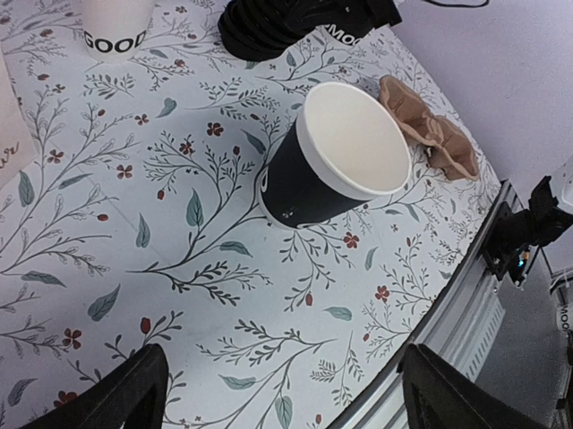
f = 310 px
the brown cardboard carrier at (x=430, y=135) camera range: 38.2 cm
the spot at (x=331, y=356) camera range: 23.7 cm
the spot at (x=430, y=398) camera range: 7.2 cm
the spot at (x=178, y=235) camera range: 22.1 cm
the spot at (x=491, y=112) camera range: 55.6 cm
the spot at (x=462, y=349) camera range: 31.0 cm
